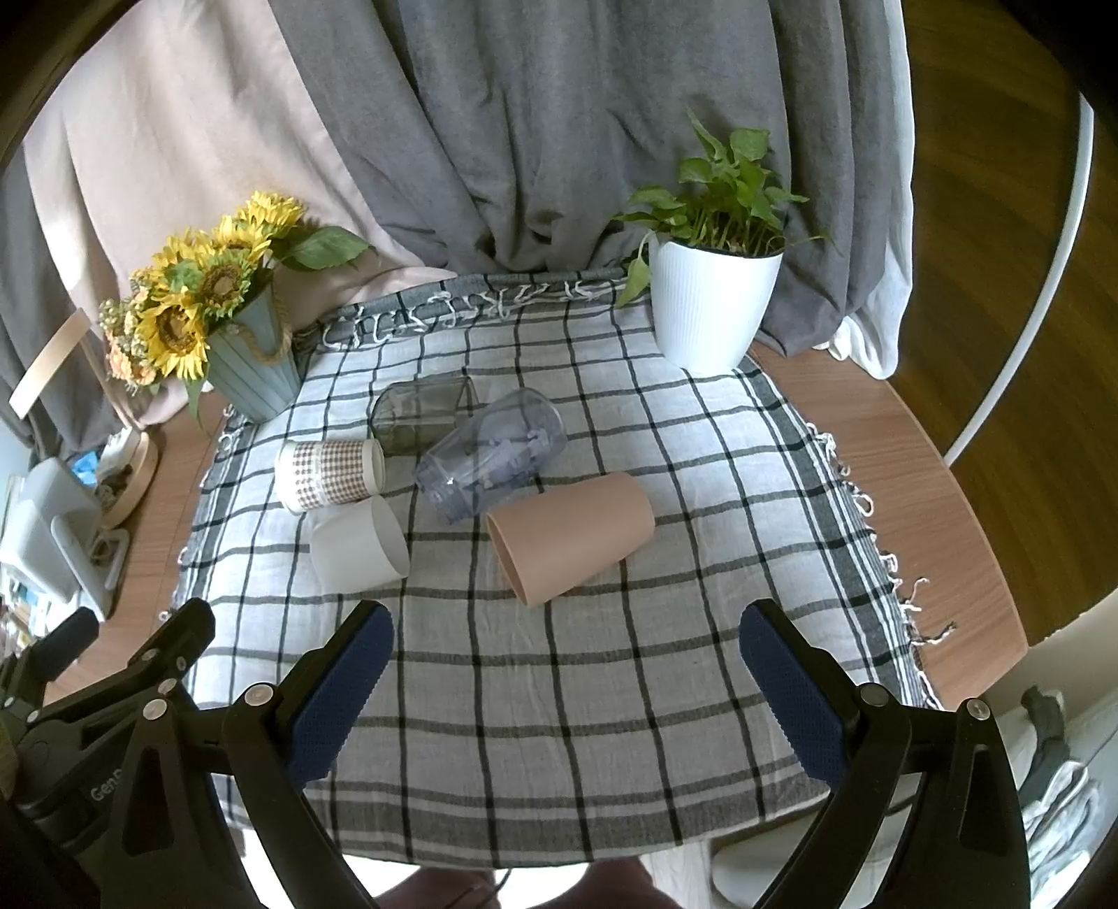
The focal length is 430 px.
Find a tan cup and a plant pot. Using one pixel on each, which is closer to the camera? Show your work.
Tan cup: pixel (553, 541), depth ≈ 27.7 cm
Plant pot: pixel (708, 298), depth ≈ 37.7 cm
Depths: 27.7 < 37.7
Answer: tan cup
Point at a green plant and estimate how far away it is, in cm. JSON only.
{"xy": [724, 191], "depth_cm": 31.5}
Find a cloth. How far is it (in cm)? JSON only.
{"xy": [595, 724], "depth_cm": 26.0}
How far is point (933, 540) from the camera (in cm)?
31.8
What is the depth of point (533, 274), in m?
0.538
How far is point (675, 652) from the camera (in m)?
0.287
